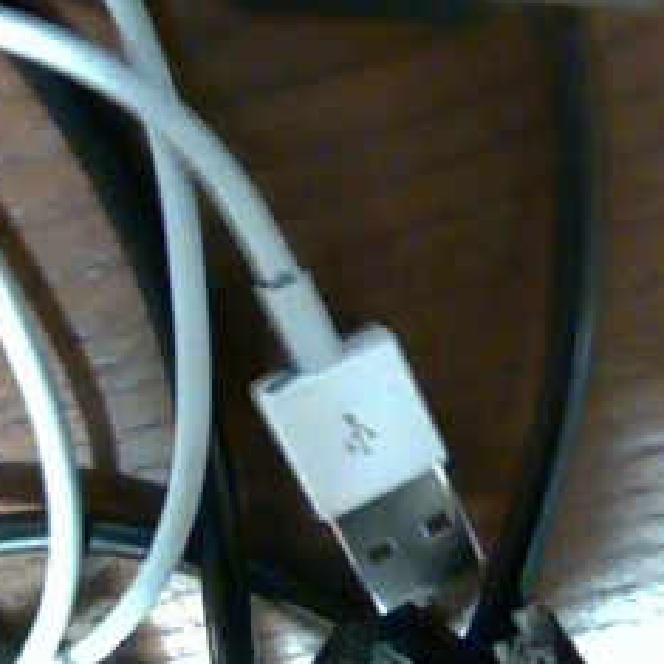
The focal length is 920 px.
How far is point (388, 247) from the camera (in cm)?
8.7
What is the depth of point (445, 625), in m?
0.097
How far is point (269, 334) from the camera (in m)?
0.091
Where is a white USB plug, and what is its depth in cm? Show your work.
Pixel: (348, 416)
Edges: (320, 514), (444, 452)
Size in the image = √((444 - 320)² + (514 - 452)²) = 139 px
Actual size ≈ 1.4 cm
Distance = focal length · actual size / size in the image = 920 · 1.4 / 139 = 9.3 cm
